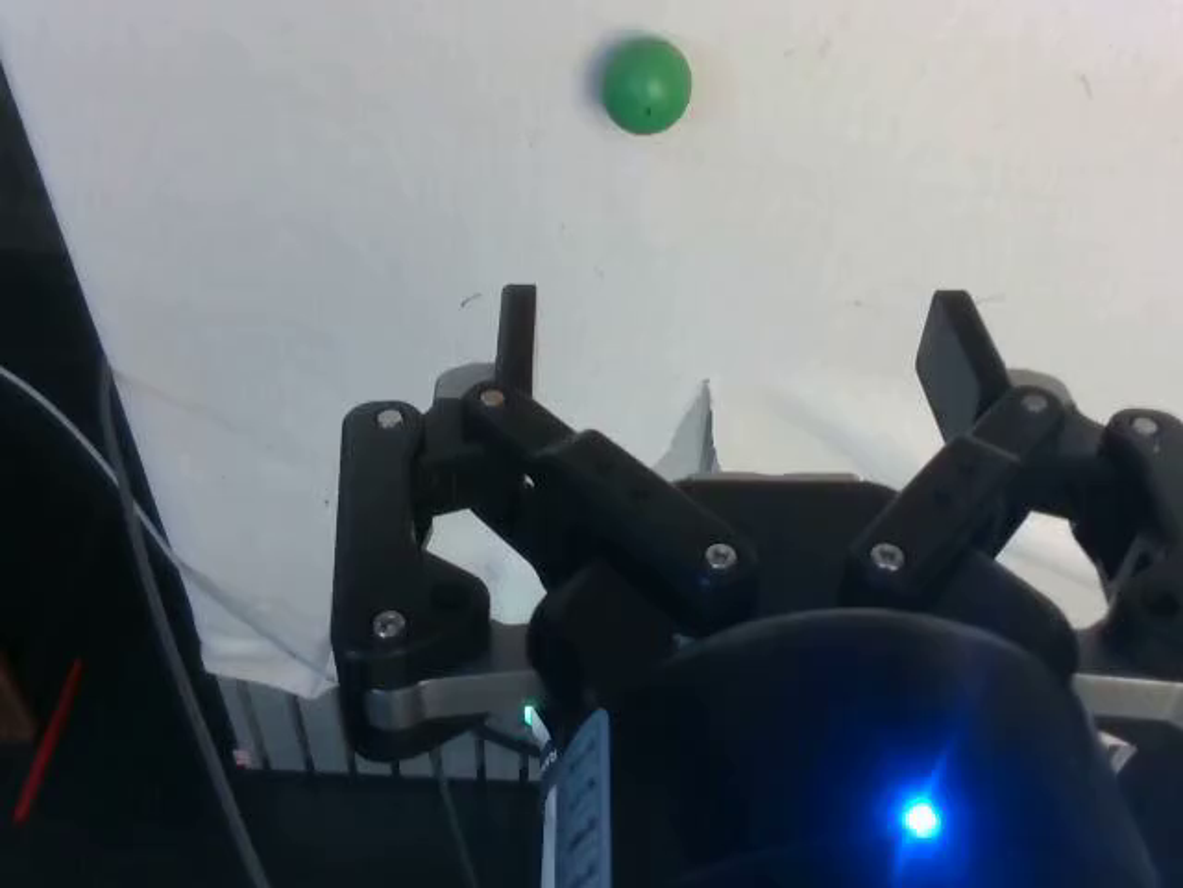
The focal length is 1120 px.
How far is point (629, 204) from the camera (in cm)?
60.4
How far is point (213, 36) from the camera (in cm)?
54.7
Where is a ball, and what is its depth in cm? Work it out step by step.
Location: (647, 84)
Opposite edges: (603, 86), (690, 86)
Size in pixels = 690 - 603 = 87 px
Physical size ≈ 4.0 cm
Depth = focal length × physical size / size in pixels = 1120 × 4.0 / 87 = 51.5 cm
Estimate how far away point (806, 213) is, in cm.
60.5
